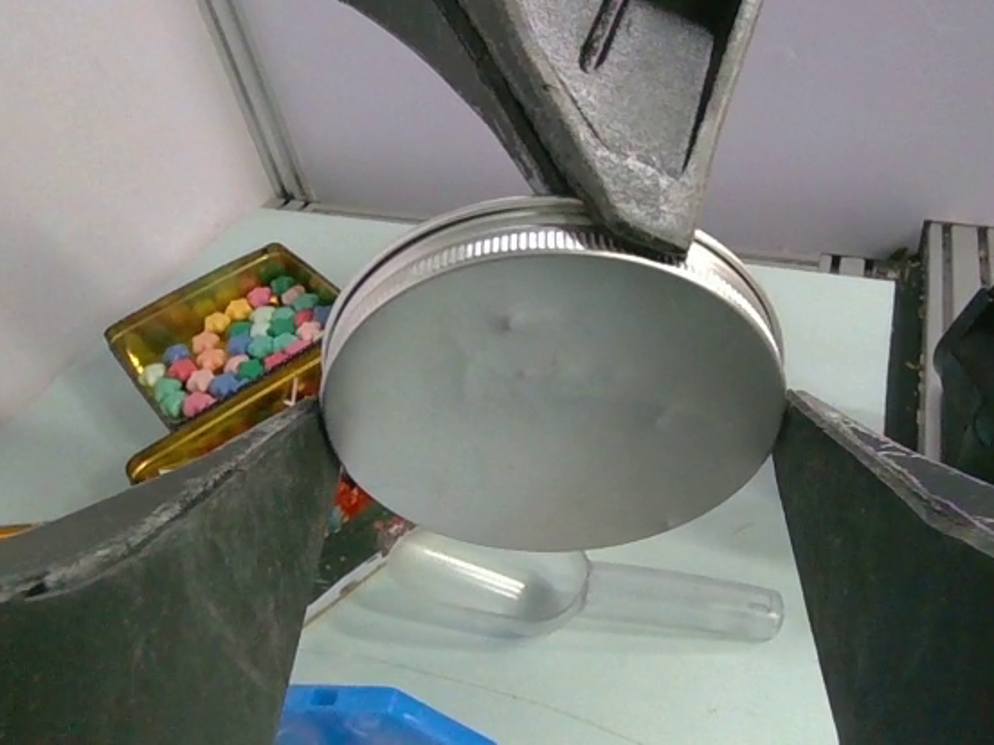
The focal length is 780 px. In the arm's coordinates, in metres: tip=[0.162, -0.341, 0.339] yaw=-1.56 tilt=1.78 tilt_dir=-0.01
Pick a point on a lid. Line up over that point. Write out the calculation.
Lid: at (553, 398)
Where the gripper would land: (549, 406)
Offset right in the image ≈ 0.003 m
Offset up in the image ≈ -0.012 m
Image right, in the arm's axes = (cos(yaw), sin(yaw)) = (cos(-1.56), sin(-1.56)) = (0.011, -1.000)
Image up, in the arm's axes = (-sin(yaw), cos(yaw)) = (1.000, 0.011)
Move = offset right · image right + offset up · image up = 0.003 · (0.011, -1.000) + (-0.012) · (1.000, 0.011) = (-0.012, -0.003) m
Target = tip + move = (0.162, -0.341) + (-0.012, -0.003) = (0.150, -0.344) m
Distance to move = √((-0.012)² + (-0.003)²) = 0.012 m
Lined up to begin with (within 0.02 m)? 0.012 < 0.02, so yes
